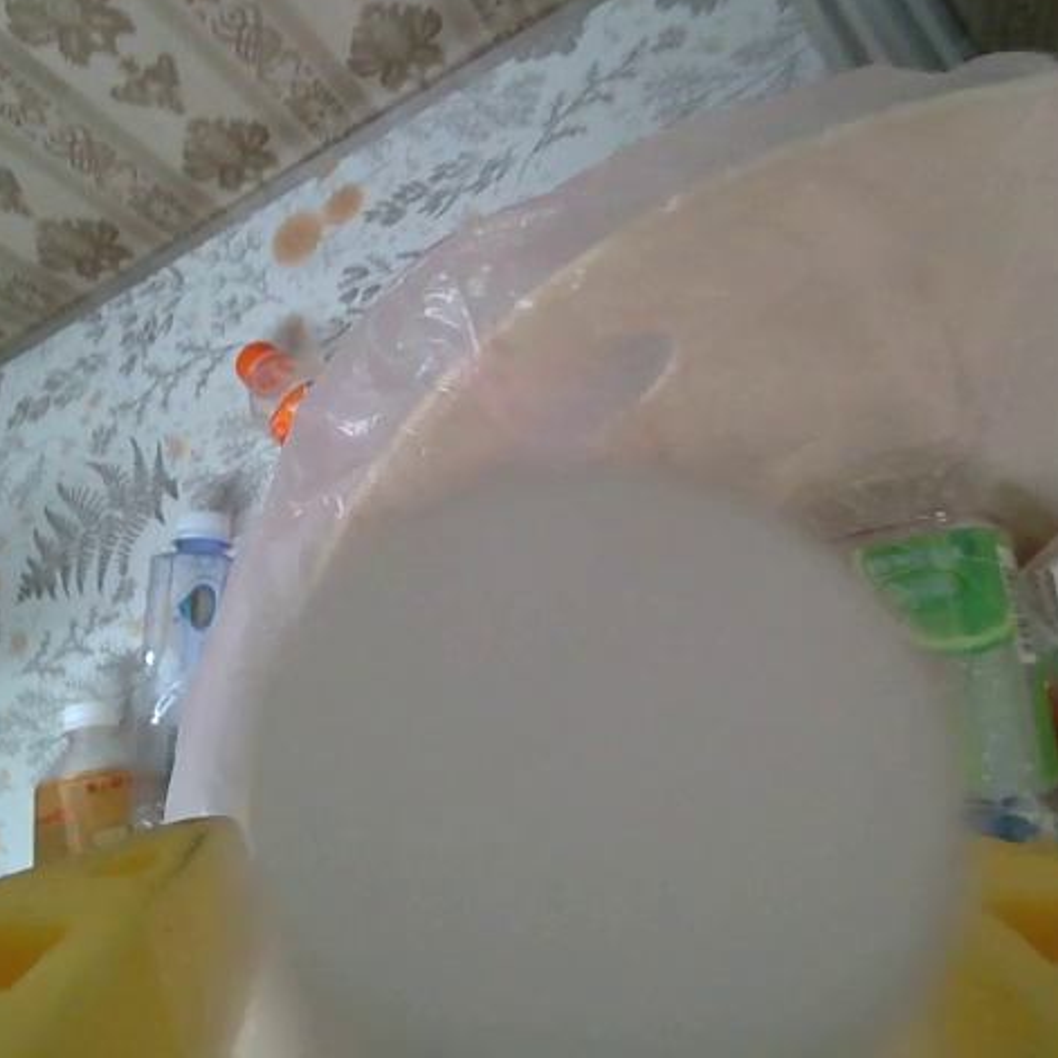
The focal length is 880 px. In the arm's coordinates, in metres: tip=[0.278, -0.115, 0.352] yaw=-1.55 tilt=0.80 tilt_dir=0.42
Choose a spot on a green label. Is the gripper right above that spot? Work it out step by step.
Green label: at (953, 632)
Where the gripper would land: (532, 852)
Offset right in the image ≈ 0.057 m
Offset up in the image ≈ 0.043 m
Image right, in the arm's axes = (cos(yaw), sin(yaw)) = (cos(-1.55), sin(-1.55)) = (0.021, -1.000)
Image up, in the arm's axes = (-sin(yaw), cos(yaw)) = (1.000, 0.021)
Move = offset right · image right + offset up · image up = 0.057 · (0.021, -1.000) + 0.043 · (1.000, 0.021) = (0.044, -0.056) m
New position = tip + move = (0.278, -0.115) + (0.044, -0.056) = (0.322, -0.171) m
Distance to move = √(0.044² + (-0.056)²) = 0.071 m
Lined up (within 0.02 m)? 0.071 ≥ 0.02, so no
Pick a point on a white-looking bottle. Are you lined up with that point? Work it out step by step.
White-looking bottle: at (605, 767)
Where the gripper would land: (532, 852)
Offset right in the image ≈ 0.012 m
Offset up in the image ≈ 0.008 m
Image right, in the arm's axes = (cos(yaw), sin(yaw)) = (cos(-1.55), sin(-1.55)) = (0.021, -1.000)
Image up, in the arm's axes = (-sin(yaw), cos(yaw)) = (1.000, 0.021)
Move = offset right · image right + offset up · image up = 0.012 · (0.021, -1.000) + 0.008 · (1.000, 0.021) = (0.008, -0.012) m
New position = tip + move = (0.278, -0.115) + (0.008, -0.012) = (0.286, -0.127) m
Distance to move = √(0.008² + (-0.012)²) = 0.014 m
Lined up (within 0.02 m)? 0.014 < 0.02, so yes
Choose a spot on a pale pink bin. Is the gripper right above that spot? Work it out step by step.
Pale pink bin: at (874, 275)
Where the gripper would land: (532, 852)
Offset right in the image ≈ 0.045 m
Offset up in the image ≈ 0.100 m
Image right, in the arm's axes = (cos(yaw), sin(yaw)) = (cos(-1.55), sin(-1.55)) = (0.021, -1.000)
Image up, in the arm's axes = (-sin(yaw), cos(yaw)) = (1.000, 0.021)
Move = offset right · image right + offset up · image up = 0.045 · (0.021, -1.000) + 0.100 · (1.000, 0.021) = (0.101, -0.043) m
New position = tip + move = (0.278, -0.115) + (0.101, -0.043) = (0.379, -0.158) m
Distance to move = √(0.101² + (-0.043)²) = 0.110 m
Lined up (within 0.02 m)? 0.110 ≥ 0.02, so no
